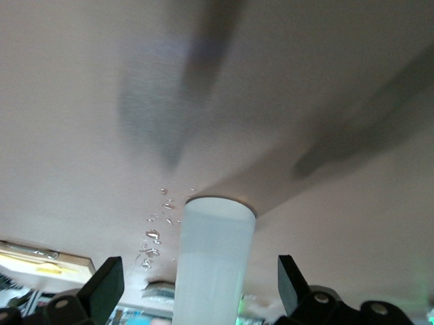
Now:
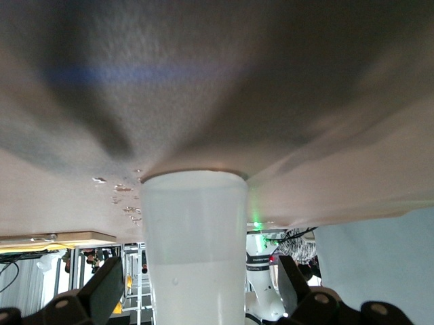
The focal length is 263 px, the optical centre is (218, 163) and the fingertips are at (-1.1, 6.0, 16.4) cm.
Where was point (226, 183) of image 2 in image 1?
[244, 217]
